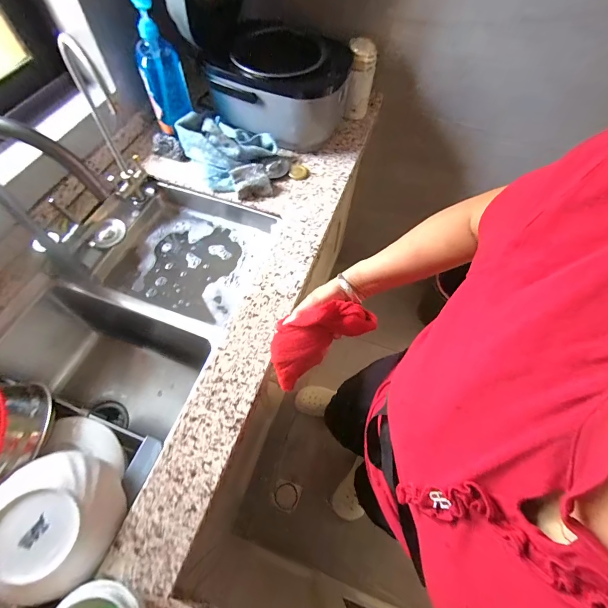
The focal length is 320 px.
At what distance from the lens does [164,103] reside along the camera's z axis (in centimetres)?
77.4

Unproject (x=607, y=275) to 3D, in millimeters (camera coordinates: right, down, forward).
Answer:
(165, -16, 174)

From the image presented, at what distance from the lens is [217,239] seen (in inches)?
32.47

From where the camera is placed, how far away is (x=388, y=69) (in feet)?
3.145

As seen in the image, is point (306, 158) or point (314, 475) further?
point (314, 475)

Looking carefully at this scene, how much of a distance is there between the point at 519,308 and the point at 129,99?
3.350 ft

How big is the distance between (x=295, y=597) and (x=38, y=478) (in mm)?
753

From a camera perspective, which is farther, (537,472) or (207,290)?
(207,290)

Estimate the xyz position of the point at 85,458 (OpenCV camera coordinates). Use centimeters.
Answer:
(-33.8, 23.9, 49.6)

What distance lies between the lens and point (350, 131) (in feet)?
3.056

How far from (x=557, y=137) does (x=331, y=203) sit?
0.813m

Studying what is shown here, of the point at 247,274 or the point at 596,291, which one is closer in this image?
the point at 596,291

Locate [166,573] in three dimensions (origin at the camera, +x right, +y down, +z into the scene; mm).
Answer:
(-189, 370, 441)

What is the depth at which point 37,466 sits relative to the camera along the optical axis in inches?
18.73

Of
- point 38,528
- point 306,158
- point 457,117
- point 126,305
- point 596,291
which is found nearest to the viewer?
point 596,291

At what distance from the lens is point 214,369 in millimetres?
577

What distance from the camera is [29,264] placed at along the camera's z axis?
68.4 cm

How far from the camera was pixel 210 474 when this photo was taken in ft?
1.635

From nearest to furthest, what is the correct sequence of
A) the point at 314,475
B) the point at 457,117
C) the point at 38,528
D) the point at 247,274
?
the point at 38,528, the point at 247,274, the point at 457,117, the point at 314,475

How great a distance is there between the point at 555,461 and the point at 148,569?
53.0 cm

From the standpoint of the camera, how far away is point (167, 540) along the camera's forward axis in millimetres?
460

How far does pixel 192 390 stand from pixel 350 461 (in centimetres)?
95.4

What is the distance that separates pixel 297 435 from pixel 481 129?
1278mm
